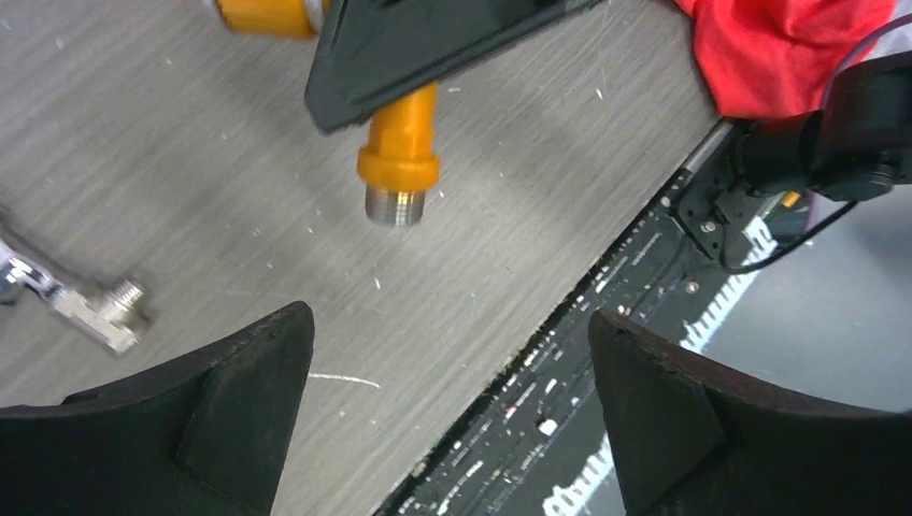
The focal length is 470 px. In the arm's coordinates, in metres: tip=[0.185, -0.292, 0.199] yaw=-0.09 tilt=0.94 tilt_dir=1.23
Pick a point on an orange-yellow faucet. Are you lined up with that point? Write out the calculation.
Orange-yellow faucet: pixel (397, 160)
Where the gripper would land if it went straight down: (367, 292)
Offset right in the image ≈ -0.017 m (as if seen from straight overhead; perspective puts the point's pixel right of the landing spot)
Offset up in the image ≈ 0.048 m
Image right, in the arm's axes = (cos(yaw), sin(yaw)) = (cos(-0.09), sin(-0.09)) = (0.996, -0.090)
Image up, in the arm's axes = (-sin(yaw), cos(yaw)) = (0.090, 0.996)
Move = offset right × image right + offset up × image up = -0.017 × (0.996, -0.090) + 0.048 × (0.090, 0.996) = (-0.013, 0.049) m
Goal = tip + move = (0.185, -0.292) + (-0.013, 0.049) = (0.172, -0.243) m
Length of the move = √((-0.013)² + 0.049²) = 0.051 m
Lined up (within 0.02 m)? 0.051 ≥ 0.02, so no
